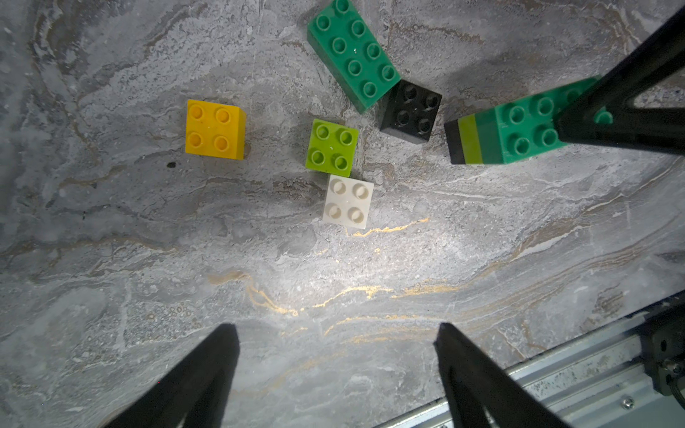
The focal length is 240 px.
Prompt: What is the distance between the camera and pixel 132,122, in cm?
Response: roughly 16.7 centimetres

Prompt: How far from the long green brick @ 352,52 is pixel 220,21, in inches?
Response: roughly 3.7 inches

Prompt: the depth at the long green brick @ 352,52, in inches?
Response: roughly 6.2 inches

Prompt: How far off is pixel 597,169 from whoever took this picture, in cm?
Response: roughly 21.0 centimetres

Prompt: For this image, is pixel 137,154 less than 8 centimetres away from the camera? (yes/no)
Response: no

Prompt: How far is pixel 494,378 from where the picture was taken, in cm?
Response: roughly 6.7 centimetres

